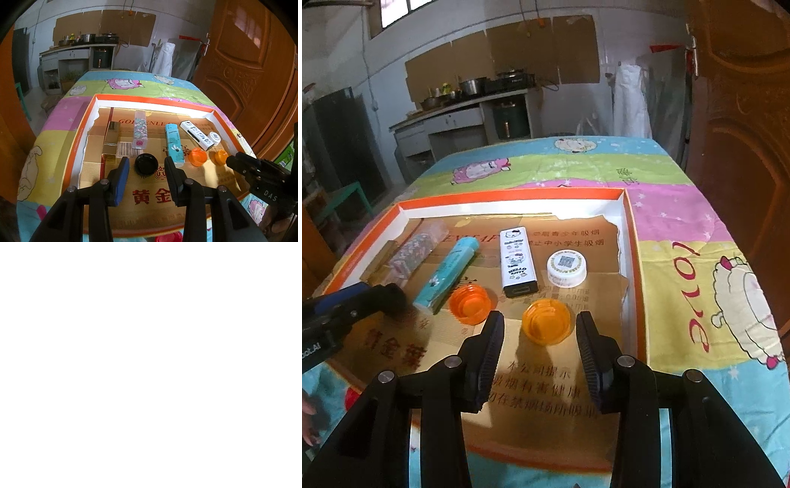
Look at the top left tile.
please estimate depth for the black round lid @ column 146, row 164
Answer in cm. 13.9
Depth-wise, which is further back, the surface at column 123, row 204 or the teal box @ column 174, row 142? teal box @ column 174, row 142
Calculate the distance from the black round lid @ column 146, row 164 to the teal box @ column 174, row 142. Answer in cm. 6.0
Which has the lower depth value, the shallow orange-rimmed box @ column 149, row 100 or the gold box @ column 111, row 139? gold box
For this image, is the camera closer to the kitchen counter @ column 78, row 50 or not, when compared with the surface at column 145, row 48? yes
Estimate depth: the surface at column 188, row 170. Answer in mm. 157
